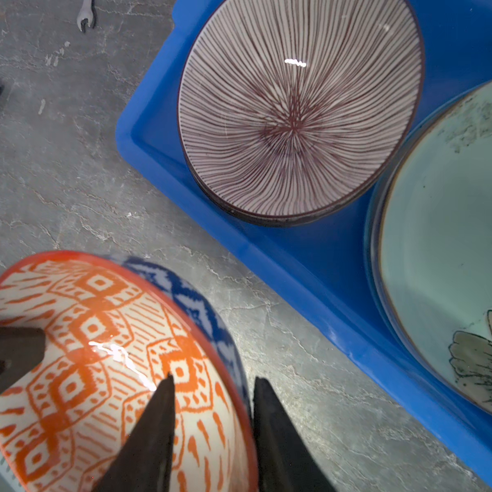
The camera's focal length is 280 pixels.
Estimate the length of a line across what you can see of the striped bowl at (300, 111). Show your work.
True size ≈ 11.2 cm
Opposite edges: (177, 112), (415, 112)
Size in the image = 415 − 177 = 238 px
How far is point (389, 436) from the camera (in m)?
0.217
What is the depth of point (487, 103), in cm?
16.6
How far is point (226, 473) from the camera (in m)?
0.095
